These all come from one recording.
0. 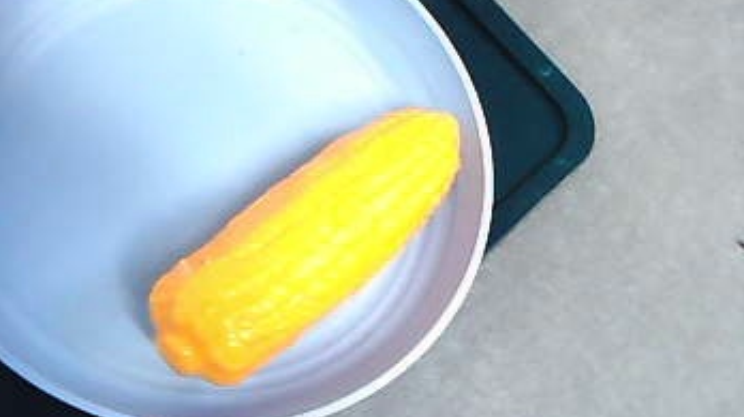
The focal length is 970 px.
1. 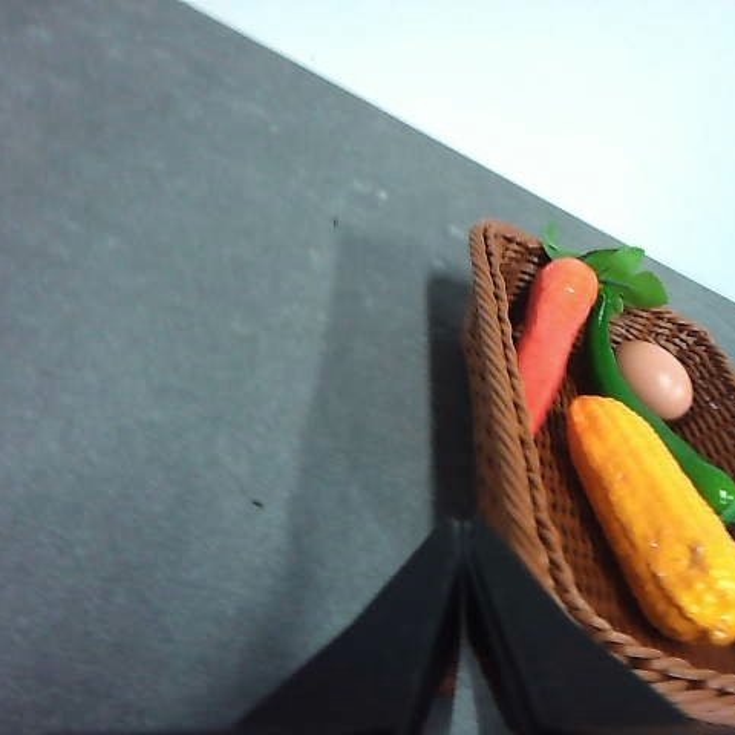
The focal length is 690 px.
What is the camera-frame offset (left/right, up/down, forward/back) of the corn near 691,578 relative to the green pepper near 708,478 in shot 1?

Left by 3.8 centimeters, down by 2.6 centimeters and back by 8.9 centimeters

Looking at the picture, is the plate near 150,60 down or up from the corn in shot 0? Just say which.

Up

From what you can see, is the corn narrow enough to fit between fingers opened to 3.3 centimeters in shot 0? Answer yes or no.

No

